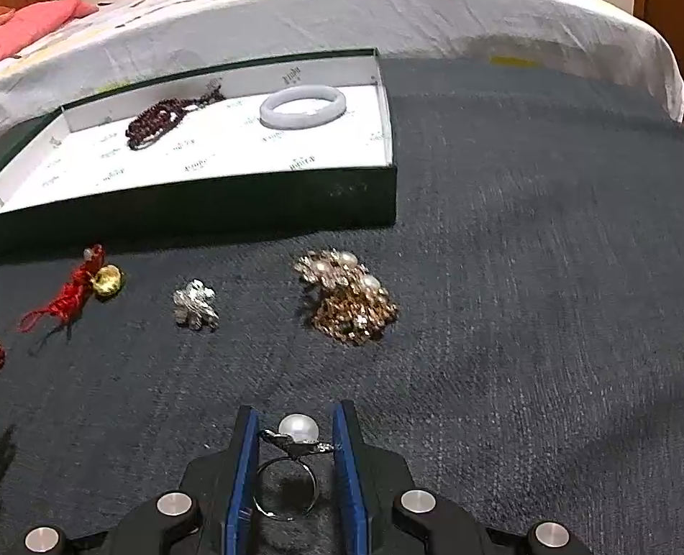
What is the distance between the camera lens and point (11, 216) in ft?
0.703

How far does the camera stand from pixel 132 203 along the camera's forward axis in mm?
210

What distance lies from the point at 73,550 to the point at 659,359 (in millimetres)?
203

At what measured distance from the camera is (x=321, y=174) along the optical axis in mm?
198

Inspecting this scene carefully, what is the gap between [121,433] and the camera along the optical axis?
14.6cm

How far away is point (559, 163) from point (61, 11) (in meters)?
1.729

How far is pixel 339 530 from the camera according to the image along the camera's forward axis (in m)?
0.119

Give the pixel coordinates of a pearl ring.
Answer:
[296, 430]

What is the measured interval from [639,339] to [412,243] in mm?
114

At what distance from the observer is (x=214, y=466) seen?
0.088 meters

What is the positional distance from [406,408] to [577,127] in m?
0.265

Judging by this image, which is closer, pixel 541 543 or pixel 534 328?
pixel 541 543

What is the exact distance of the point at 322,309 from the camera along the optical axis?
17.8 centimetres

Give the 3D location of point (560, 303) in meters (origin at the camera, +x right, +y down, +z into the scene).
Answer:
(0.095, 0.010, 0.174)

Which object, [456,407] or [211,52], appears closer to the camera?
[456,407]

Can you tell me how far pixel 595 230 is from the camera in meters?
0.205

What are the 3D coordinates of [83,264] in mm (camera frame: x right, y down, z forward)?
(-136, -9, 205)

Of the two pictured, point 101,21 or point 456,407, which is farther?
point 101,21
